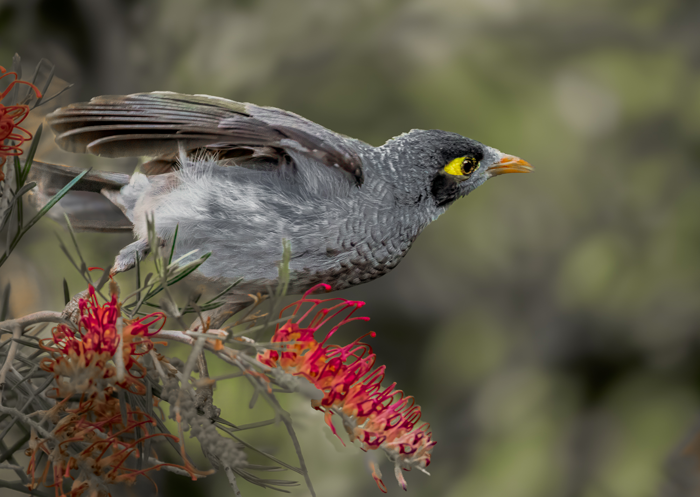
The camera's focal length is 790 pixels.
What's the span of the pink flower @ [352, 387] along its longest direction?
0.079 m
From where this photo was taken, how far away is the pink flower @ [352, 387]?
0.292 m
